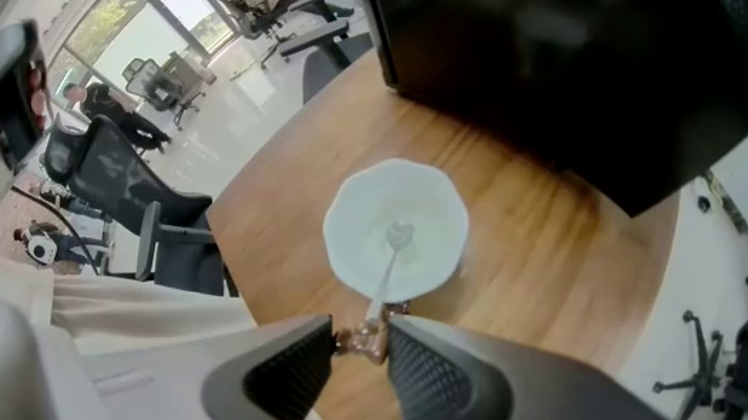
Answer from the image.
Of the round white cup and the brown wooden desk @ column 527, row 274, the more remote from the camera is the brown wooden desk.
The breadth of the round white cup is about 10.4 cm.
